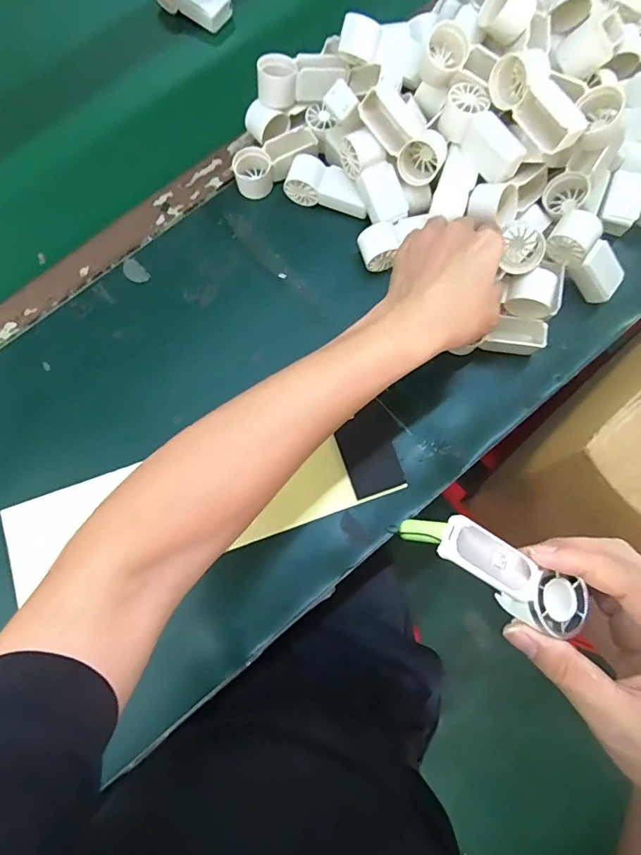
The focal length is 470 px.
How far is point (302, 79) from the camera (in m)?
0.462
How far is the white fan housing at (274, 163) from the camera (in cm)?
49.8
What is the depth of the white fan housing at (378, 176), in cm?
46.6
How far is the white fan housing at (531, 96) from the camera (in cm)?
40.9
